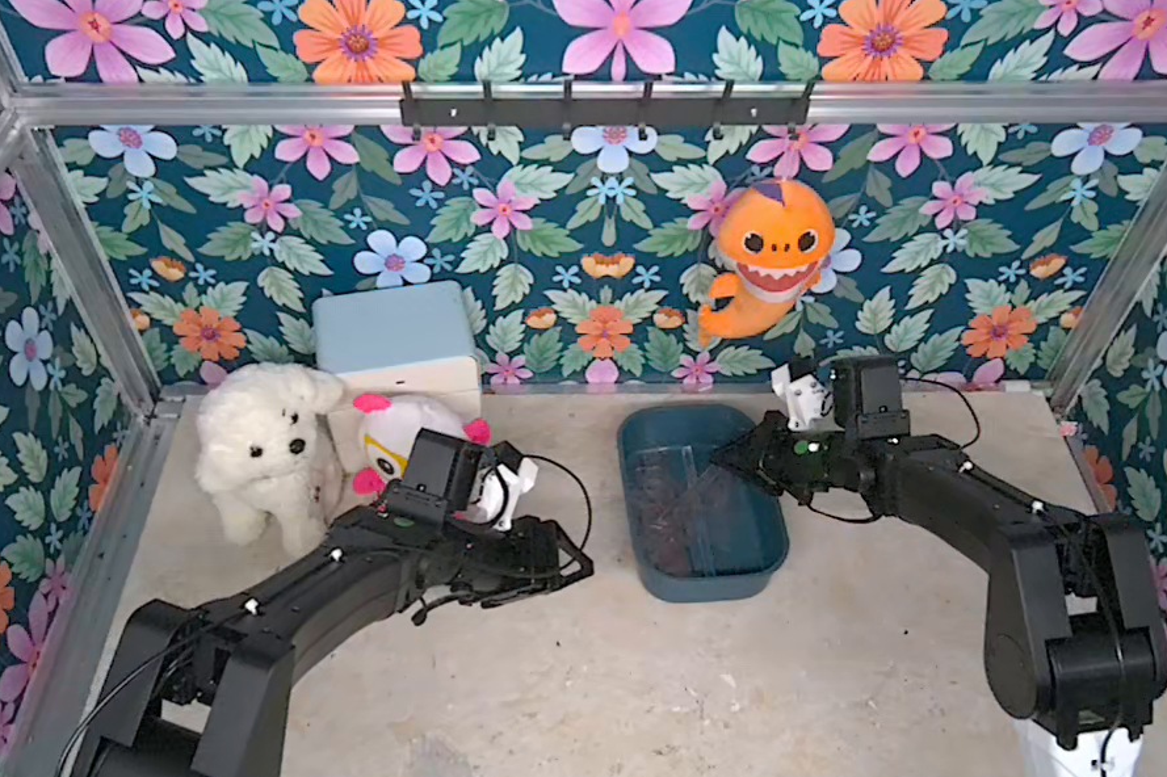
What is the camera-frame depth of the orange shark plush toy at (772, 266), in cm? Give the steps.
Physical size ≈ 10.1 cm
Edges: (725, 258), (818, 275)
Apparent size = √((818 - 725)² + (275 - 258)²) = 95 px
Focal length ≈ 960 px
Depth = focal length × physical size / apparent size = 960 × 10.1 / 95 = 102.1 cm
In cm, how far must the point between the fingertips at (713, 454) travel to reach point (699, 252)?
24.3
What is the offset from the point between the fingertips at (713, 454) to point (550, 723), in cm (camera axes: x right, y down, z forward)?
-17.8, 26.8, -10.3
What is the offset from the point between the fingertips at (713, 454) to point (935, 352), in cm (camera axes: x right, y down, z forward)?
31.2, -13.4, 17.3
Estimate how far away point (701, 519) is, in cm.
109.7
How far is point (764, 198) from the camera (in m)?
0.980
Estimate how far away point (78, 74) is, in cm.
94.2
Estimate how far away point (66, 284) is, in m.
1.097
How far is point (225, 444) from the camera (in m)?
0.936
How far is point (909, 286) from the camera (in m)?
1.153
